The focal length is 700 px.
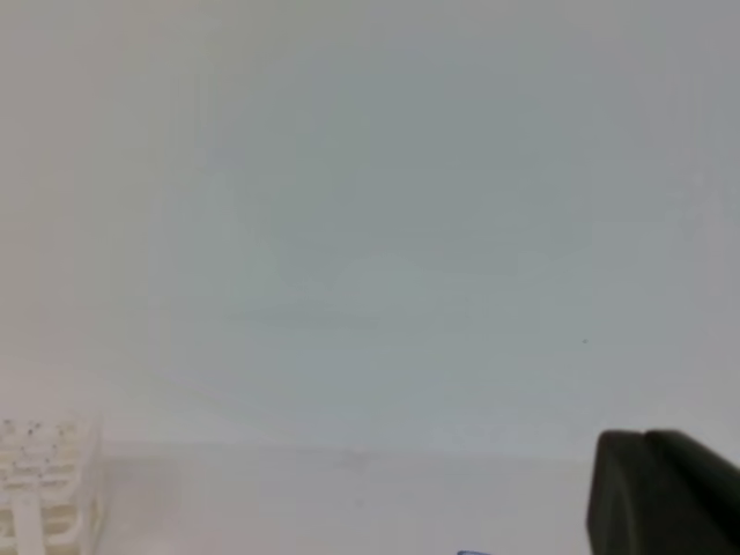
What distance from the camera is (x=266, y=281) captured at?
510 millimetres

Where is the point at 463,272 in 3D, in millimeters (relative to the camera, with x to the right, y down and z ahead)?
(76, -19, 506)

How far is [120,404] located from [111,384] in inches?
0.66

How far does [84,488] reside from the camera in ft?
1.338

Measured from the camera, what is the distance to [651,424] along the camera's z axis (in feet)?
1.737

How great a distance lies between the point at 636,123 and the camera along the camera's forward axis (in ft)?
1.562

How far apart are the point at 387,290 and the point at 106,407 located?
0.762ft

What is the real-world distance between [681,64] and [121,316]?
16.73 inches

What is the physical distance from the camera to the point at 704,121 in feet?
1.562

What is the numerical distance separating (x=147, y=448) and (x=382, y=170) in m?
0.267

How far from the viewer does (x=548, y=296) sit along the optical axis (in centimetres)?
51.1

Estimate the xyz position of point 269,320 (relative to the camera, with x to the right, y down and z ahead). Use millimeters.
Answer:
(-65, 17, 519)

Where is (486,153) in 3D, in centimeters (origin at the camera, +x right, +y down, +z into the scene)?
(8.8, -9.9, 48.2)

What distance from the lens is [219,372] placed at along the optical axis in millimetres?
531

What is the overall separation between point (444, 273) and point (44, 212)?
287mm

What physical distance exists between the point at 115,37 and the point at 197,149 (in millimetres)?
87

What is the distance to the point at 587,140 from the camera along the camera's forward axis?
1.573 feet

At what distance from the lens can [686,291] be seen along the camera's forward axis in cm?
50.9
